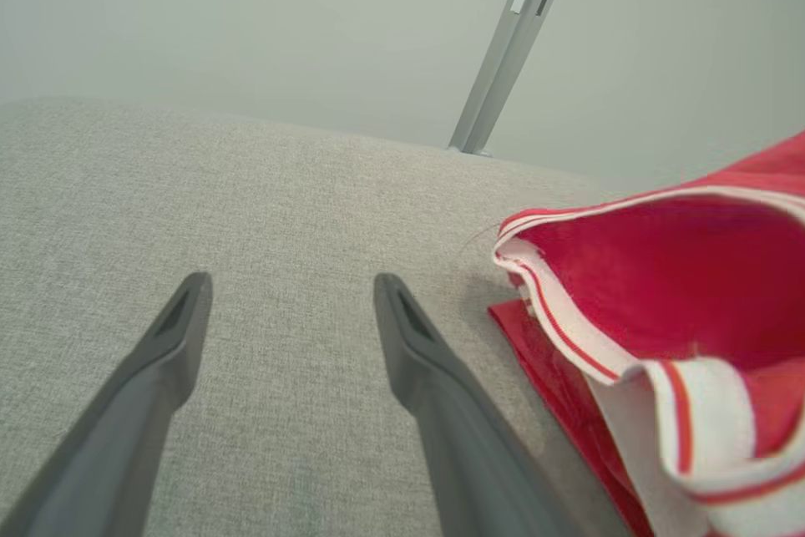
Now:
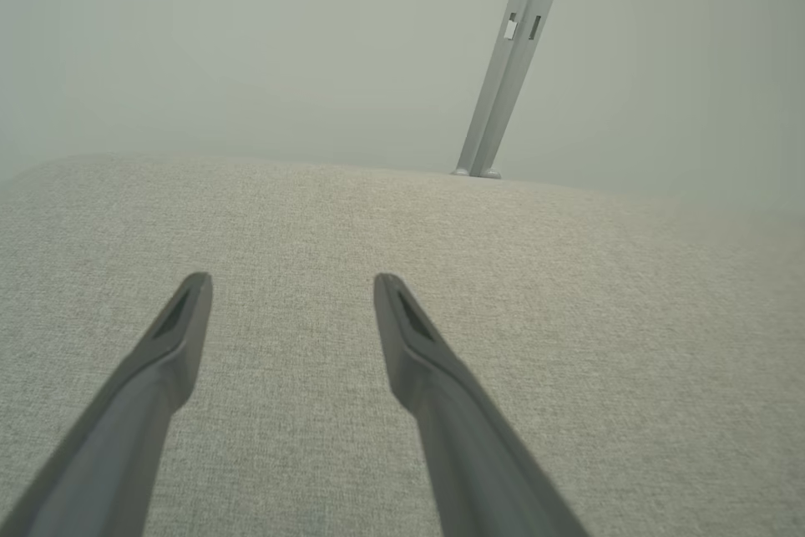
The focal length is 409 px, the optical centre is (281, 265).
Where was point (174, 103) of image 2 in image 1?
[158, 52]
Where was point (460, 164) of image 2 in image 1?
[453, 140]
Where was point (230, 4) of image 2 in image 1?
out of view
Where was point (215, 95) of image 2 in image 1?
[202, 46]
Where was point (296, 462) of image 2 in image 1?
[245, 442]
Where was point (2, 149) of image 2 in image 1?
out of view
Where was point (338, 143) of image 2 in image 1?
[329, 109]
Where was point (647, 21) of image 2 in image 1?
[658, 6]
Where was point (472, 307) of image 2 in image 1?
[452, 286]
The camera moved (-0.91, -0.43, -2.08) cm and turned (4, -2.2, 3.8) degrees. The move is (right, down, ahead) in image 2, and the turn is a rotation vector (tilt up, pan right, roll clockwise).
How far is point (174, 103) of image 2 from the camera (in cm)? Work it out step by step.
Same point in image 1: (158, 52)
Lens distortion: small
With the camera's turn undone = (158, 52) rotated by (-4, 2.2, -3.8) degrees = (166, 97)
Disparity in x = 166 - 174 = -8 px, too small to triangulate
Estimated depth ≈ 64.9 cm
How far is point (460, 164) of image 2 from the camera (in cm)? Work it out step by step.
Same point in image 1: (453, 140)
Lens distortion: small
With the camera's turn undone = (453, 140) rotated by (-4, 2.2, -3.8) degrees = (460, 157)
Disparity in y = 157 - 164 = -7 px, too small to triangulate
Estimated depth ≈ 72.2 cm
